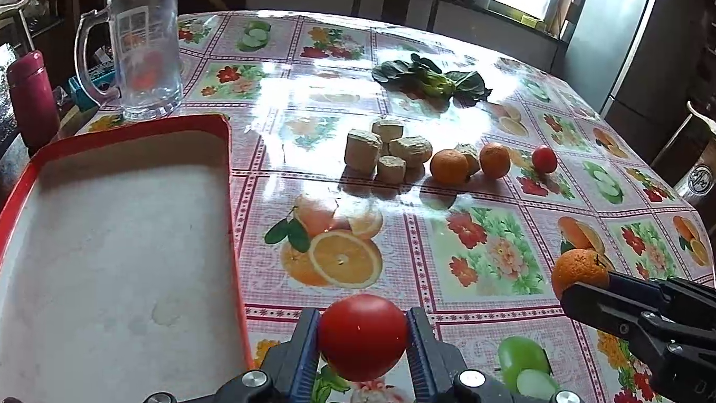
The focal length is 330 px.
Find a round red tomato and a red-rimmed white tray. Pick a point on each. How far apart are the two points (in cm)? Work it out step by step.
Round red tomato: pixel (361, 335), depth ≈ 10.2 cm
Red-rimmed white tray: pixel (106, 295), depth ≈ 15.4 cm
Offset across the image ≈ 15.8 cm
Depth offset = 15.4 − 10.2 = 5.2 cm
Distance = √(offset across the image² + depth offset²) = √(15.8² + 5.2²) = 16.6 cm
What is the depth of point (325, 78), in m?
0.393
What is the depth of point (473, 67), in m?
0.499
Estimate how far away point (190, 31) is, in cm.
37.9
